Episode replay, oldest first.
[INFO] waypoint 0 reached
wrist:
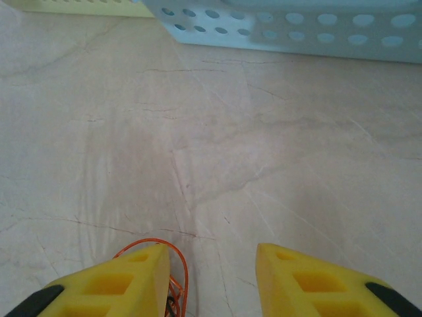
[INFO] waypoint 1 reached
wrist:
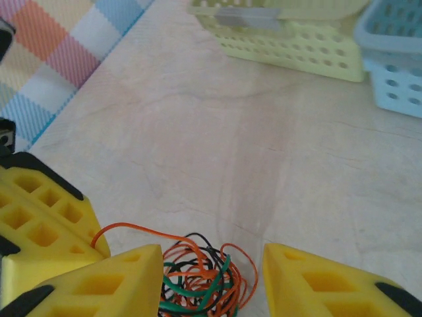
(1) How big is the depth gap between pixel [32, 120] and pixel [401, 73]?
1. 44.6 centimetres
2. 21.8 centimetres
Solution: 1. 44.6 centimetres
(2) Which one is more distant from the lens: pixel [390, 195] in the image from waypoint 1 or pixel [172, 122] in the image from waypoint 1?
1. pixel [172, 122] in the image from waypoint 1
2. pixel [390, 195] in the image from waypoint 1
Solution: 1. pixel [172, 122] in the image from waypoint 1
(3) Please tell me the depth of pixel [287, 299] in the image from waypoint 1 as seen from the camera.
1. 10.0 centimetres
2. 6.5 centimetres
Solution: 2. 6.5 centimetres
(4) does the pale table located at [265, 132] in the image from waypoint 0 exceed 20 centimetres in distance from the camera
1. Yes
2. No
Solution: 2. No
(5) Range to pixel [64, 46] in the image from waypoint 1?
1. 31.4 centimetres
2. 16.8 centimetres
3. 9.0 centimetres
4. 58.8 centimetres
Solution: 4. 58.8 centimetres
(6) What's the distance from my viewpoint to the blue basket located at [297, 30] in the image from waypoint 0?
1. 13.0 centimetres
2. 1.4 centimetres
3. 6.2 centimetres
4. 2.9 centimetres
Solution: 1. 13.0 centimetres
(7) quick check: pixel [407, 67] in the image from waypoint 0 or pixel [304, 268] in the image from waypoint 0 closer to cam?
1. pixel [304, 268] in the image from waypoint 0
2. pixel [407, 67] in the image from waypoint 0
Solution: 1. pixel [304, 268] in the image from waypoint 0
